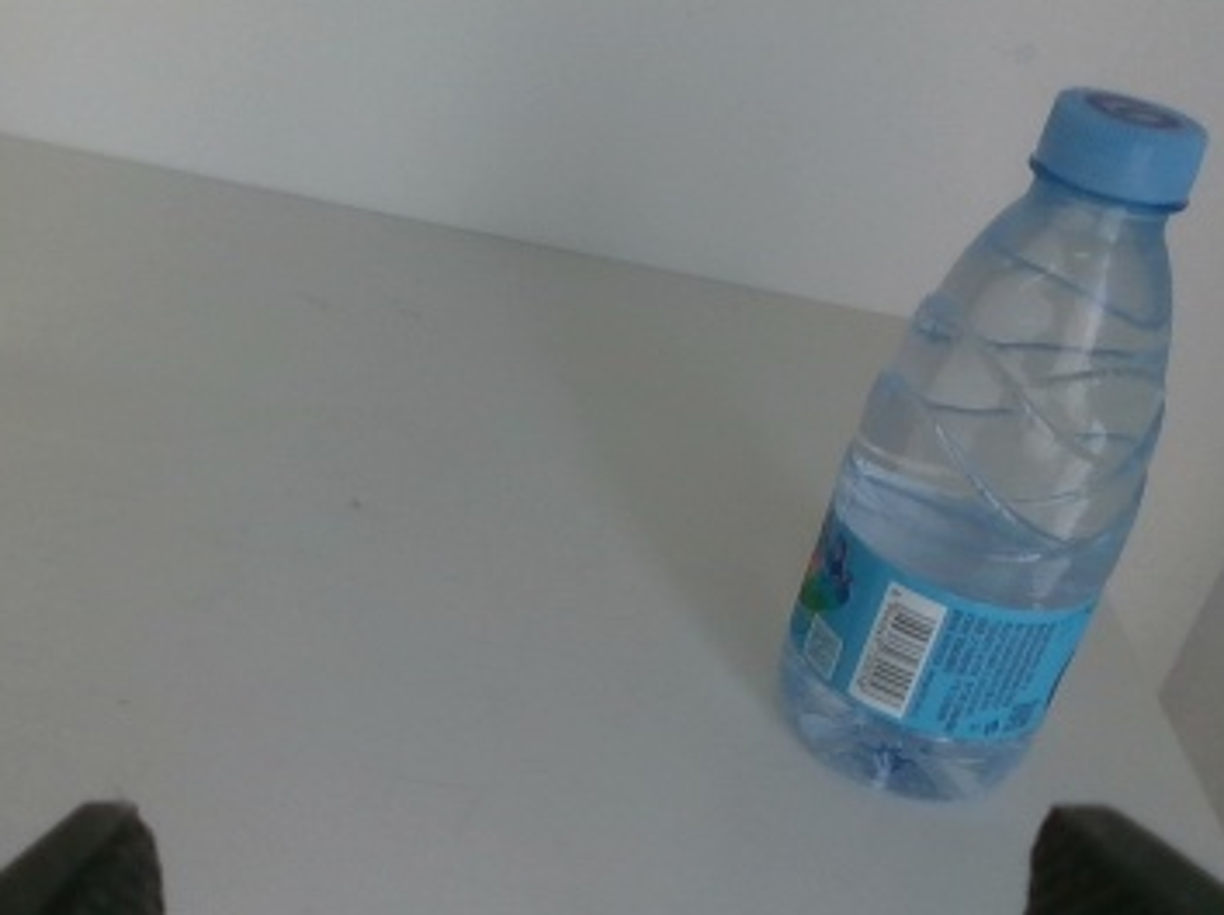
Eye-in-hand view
Q: What length does the bottle at (1017, 403) have? Use cm. Number only.
A: 17
Q: Looking at the picture, what's the actual width of the bottle at (1017, 403)? Use cm. Number only.
A: 6
